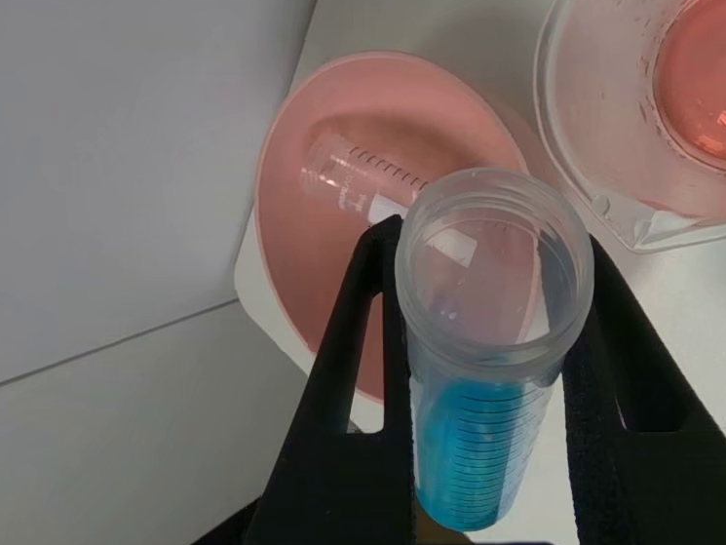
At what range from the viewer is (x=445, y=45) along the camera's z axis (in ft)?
0.98

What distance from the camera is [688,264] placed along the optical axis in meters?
0.25

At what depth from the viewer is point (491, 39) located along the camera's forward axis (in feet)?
0.93

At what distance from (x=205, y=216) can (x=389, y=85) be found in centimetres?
17.8

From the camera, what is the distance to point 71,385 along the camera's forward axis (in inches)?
16.05

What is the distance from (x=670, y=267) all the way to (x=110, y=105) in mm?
261

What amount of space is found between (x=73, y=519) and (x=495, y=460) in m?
0.48

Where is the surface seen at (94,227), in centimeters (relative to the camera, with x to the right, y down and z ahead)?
(-13.8, -2.3, 34.0)

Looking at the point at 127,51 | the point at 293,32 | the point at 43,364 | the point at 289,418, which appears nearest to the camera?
the point at 127,51

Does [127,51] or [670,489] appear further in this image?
[127,51]

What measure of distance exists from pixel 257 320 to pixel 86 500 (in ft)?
0.66

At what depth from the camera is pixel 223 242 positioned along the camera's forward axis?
16.90 inches

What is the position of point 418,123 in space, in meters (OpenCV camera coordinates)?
(0.027, -0.071, 0.297)

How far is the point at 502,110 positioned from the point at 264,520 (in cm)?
25.3

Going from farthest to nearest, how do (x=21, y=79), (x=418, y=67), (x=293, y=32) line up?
(x=293, y=32) → (x=21, y=79) → (x=418, y=67)

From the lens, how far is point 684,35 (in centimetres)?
22.9

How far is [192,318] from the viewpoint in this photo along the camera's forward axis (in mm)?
458

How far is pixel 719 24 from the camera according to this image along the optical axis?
221 mm

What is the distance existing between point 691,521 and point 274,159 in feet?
0.84

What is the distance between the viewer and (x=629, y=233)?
0.17 m

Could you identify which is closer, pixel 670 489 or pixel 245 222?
pixel 670 489

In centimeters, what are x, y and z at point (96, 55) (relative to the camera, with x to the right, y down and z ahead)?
(-11.3, -9.3, 27.8)

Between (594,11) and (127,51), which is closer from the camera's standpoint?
(594,11)
